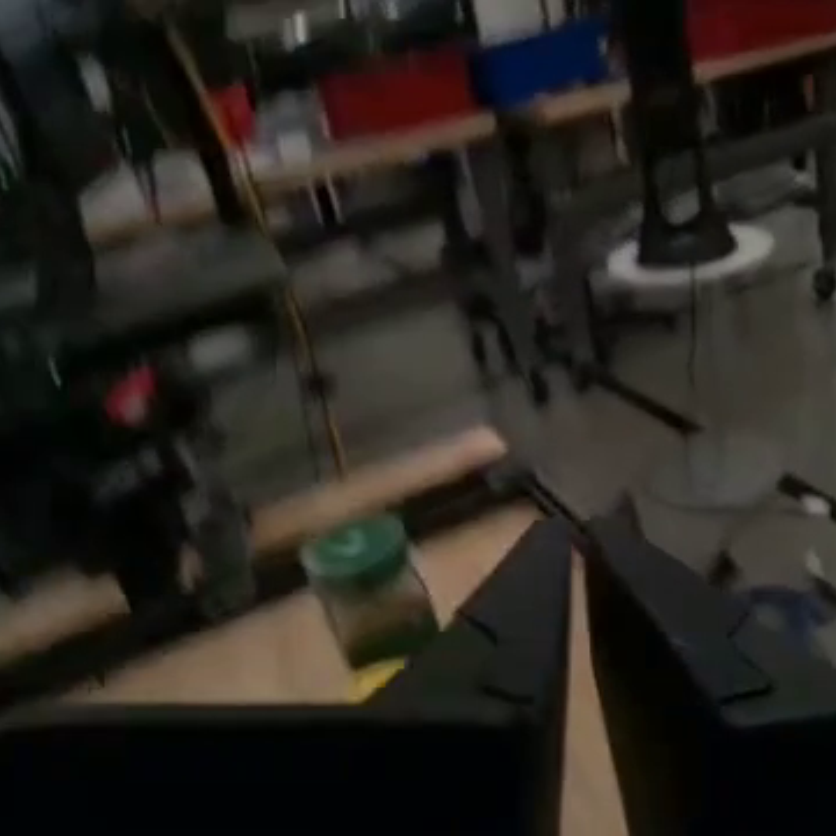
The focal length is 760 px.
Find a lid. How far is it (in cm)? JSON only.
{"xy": [354, 556], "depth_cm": 31.8}
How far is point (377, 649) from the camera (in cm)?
31.7
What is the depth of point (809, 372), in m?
2.49
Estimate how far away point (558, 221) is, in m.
2.51
